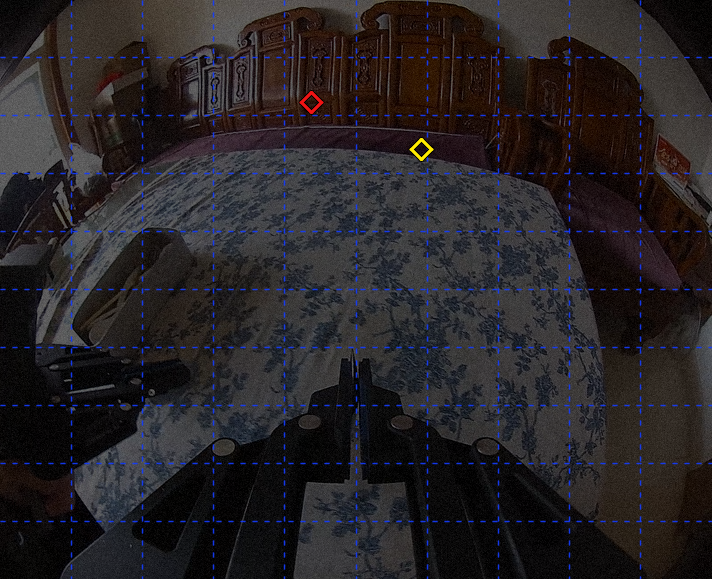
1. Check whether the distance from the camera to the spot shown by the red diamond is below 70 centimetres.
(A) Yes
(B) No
B
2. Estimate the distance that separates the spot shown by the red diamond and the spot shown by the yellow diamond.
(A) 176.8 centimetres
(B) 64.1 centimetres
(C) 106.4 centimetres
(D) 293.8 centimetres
B
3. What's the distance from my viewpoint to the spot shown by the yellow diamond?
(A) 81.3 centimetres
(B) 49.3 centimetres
A
